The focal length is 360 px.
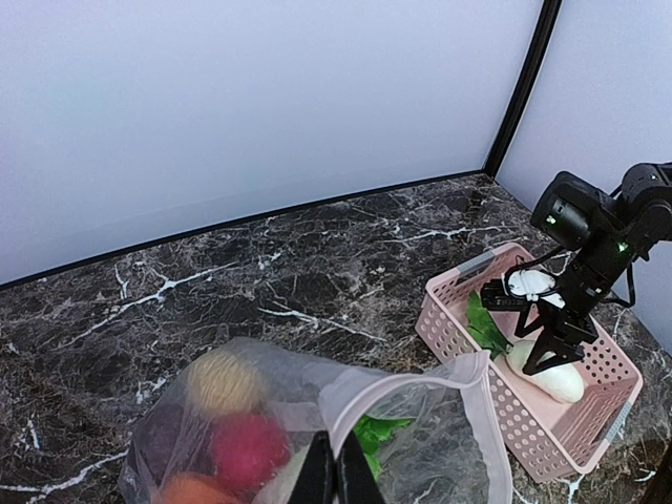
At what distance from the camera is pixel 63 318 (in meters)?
0.395

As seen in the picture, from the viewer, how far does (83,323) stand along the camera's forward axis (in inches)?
15.60

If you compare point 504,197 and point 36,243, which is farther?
point 504,197

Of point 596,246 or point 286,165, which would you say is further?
point 286,165

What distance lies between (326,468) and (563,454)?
0.345m

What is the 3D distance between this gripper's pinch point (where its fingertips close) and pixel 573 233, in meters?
0.337

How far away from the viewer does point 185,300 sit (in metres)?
0.452

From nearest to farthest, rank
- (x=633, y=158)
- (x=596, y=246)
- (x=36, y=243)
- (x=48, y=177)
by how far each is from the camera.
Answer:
(x=596, y=246)
(x=48, y=177)
(x=36, y=243)
(x=633, y=158)

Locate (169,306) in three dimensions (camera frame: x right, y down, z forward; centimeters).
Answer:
(-20.8, 6.9, 44.2)

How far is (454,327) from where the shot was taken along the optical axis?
385 mm

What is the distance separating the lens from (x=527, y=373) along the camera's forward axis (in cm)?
38.3

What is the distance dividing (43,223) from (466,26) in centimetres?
78.4

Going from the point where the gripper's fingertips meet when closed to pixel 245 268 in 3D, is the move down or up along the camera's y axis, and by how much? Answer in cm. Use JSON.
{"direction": "up", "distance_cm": 3.3}

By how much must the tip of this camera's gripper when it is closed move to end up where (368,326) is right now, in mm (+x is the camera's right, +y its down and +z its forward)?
(51, 41, 373)

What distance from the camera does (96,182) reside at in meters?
0.429

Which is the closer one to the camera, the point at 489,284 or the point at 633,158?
the point at 489,284

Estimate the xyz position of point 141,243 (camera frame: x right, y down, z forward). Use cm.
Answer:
(-30.3, -1.7, 53.4)

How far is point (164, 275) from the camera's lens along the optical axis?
47.6 cm

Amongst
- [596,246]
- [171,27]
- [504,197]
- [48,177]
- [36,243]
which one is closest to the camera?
[596,246]

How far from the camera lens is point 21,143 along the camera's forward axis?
1.090 ft

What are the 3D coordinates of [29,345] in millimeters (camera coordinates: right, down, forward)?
(-395, 122, 354)

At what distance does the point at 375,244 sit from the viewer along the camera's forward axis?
1.908ft

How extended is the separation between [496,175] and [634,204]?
0.673 m

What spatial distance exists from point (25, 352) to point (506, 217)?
0.879m

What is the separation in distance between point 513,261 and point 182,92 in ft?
1.758

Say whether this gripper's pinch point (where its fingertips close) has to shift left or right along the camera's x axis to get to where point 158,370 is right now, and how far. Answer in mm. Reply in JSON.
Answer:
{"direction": "left", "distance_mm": 201}

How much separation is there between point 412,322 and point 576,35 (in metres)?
0.721
